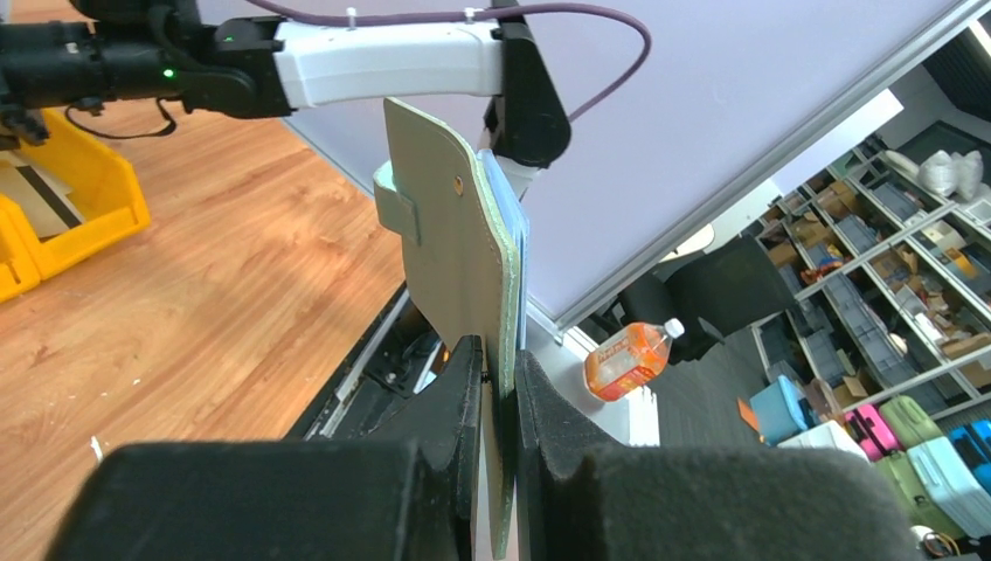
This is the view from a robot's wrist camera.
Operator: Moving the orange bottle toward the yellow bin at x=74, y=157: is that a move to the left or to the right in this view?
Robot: Left
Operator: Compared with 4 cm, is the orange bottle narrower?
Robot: No
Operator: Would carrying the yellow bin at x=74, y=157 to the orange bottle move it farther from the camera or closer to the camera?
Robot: Farther
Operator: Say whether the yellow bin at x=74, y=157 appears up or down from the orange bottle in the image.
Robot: Up
